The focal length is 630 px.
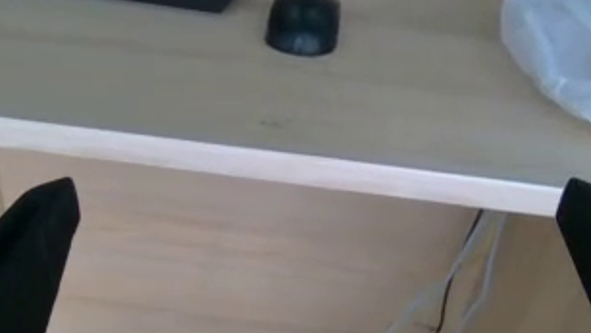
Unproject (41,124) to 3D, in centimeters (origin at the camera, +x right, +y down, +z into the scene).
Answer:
(-12.9, -2.1, 31.7)

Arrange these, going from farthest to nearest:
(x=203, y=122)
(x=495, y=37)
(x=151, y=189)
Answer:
(x=151, y=189) > (x=495, y=37) > (x=203, y=122)

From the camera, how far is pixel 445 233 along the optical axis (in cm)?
88.7

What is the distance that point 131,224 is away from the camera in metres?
0.927

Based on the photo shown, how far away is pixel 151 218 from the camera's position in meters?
0.920

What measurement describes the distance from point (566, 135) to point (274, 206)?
557mm

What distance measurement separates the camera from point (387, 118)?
0.368 meters

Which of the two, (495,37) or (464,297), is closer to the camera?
(495,37)

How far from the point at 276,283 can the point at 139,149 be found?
26.76 inches

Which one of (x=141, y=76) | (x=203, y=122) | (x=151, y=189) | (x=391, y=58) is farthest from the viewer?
(x=151, y=189)

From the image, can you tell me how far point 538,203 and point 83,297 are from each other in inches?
34.18

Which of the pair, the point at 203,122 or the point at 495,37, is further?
the point at 495,37

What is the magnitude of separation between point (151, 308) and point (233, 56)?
0.708 m

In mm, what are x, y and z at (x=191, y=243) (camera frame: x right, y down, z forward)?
(-156, 119, 940)

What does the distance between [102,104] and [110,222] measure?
621 mm

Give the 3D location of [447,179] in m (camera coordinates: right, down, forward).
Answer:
(0.077, 0.008, 0.319)

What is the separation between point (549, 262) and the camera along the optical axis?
2.294ft

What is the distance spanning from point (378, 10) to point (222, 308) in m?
0.629

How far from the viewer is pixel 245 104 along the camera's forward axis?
362 millimetres

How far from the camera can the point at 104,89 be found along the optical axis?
358 millimetres

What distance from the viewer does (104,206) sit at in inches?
35.88

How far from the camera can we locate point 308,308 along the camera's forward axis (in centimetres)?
99.3
